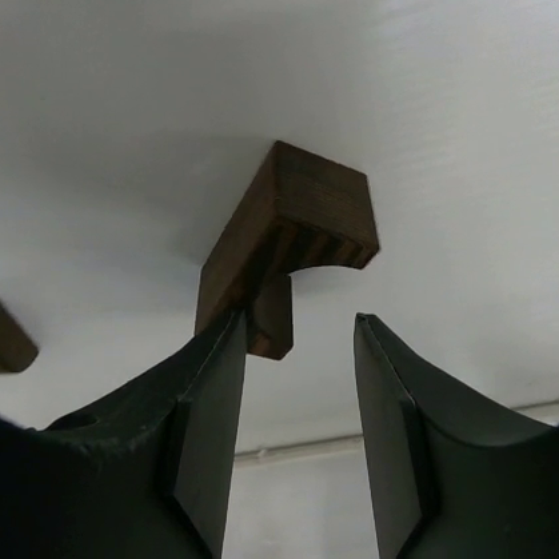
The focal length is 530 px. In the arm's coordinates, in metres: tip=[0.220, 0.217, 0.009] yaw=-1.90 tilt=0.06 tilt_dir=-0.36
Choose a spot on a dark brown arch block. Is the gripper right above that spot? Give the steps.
Dark brown arch block: at (290, 219)
Going straight down, the gripper lands at: (296, 244)
Gap right in the picture ≈ -0.001 m
Gap up in the picture ≈ 0.034 m
Picture right, in the arm's axes = (cos(yaw), sin(yaw)) = (cos(-1.90), sin(-1.90)) = (-0.323, -0.946)
Picture up, in the arm's axes = (-sin(yaw), cos(yaw)) = (0.946, -0.323)
Move = gap right × picture right + gap up × picture up = -0.001 × (-0.323, -0.946) + 0.034 × (0.946, -0.323) = (0.032, -0.010) m
Target = tip + move = (0.220, 0.217) + (0.032, -0.010) = (0.252, 0.207) m
Distance to move = √(0.032² + (-0.010)²) = 0.034 m
Lined up (within 0.02 m)? 0.034 ≥ 0.02, so no
